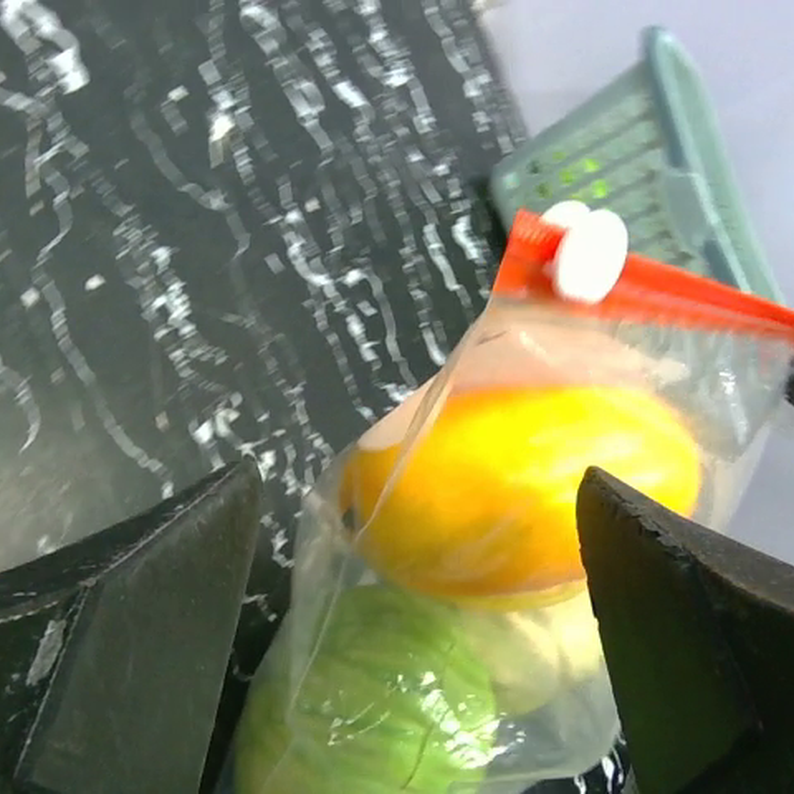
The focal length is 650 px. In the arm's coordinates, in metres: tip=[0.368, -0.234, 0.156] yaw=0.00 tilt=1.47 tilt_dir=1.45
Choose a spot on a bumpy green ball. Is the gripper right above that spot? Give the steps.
Bumpy green ball: at (394, 703)
Going straight down, the gripper lands at: (107, 584)
Gap right in the picture ≈ 0.051 m
Gap up in the picture ≈ -0.039 m
Picture right, in the arm's axes = (cos(yaw), sin(yaw)) = (cos(0.00), sin(0.00)) = (1.000, 0.000)
Picture up, in the arm's axes = (-sin(yaw), cos(yaw)) = (0.000, 1.000)
Move = gap right · picture right + gap up · picture up = 0.051 · (1.000, 0.000) + (-0.039) · (0.000, 1.000) = (0.051, -0.039) m
Target = tip + move = (0.368, -0.234) + (0.051, -0.039) = (0.419, -0.273) m
Length of the move = √(0.051² + (-0.039)²) = 0.064 m
Lined up (within 0.02 m)? 0.064 ≥ 0.02, so no
